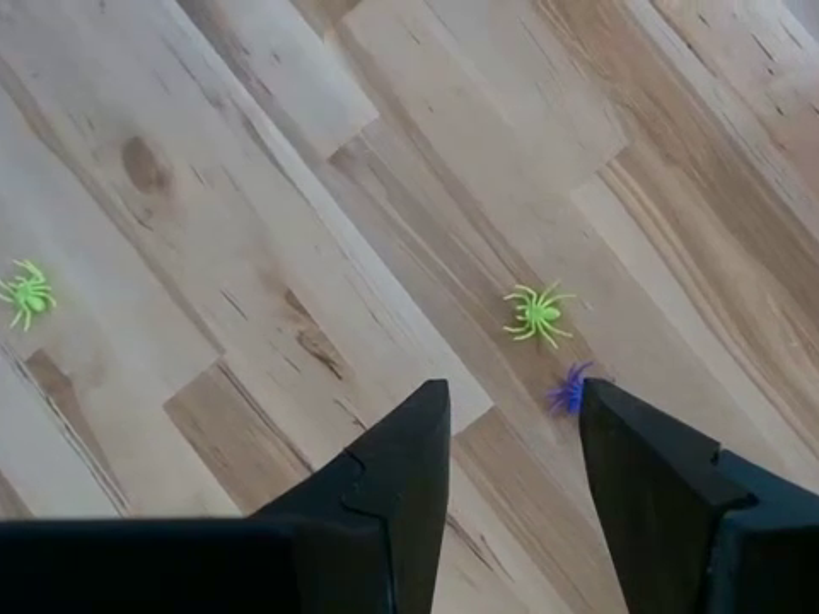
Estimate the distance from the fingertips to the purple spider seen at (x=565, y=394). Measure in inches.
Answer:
6.3
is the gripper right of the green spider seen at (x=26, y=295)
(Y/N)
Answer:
Y
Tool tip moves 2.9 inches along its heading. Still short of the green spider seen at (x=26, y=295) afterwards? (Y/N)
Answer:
Y
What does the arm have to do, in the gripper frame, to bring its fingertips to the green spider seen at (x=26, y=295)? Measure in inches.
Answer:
left by 9.4, then down by 1.5, then forward by 6.6
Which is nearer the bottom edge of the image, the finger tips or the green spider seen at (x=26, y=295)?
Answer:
the finger tips
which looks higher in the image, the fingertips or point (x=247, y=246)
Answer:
point (x=247, y=246)
